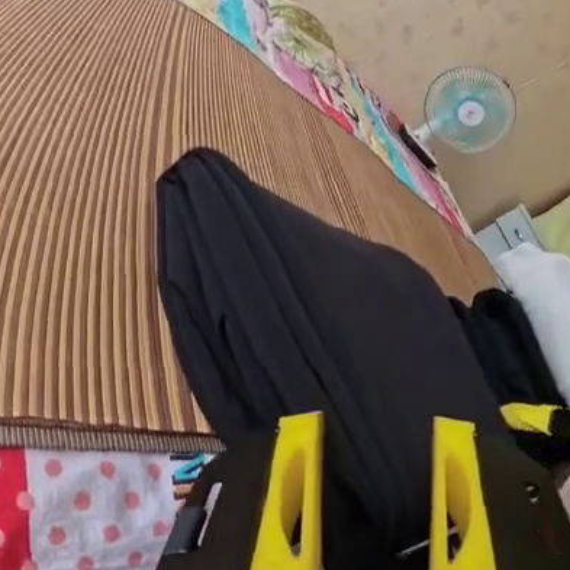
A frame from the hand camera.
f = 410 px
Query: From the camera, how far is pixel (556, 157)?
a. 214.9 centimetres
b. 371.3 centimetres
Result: a
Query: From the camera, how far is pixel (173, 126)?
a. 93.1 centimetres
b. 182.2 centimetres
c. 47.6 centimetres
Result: c
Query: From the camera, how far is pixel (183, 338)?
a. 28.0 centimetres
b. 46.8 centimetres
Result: a
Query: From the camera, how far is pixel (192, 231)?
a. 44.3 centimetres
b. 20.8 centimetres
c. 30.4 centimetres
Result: c
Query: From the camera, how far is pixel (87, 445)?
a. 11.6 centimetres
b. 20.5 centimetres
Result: b
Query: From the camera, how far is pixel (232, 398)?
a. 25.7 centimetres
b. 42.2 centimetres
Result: a
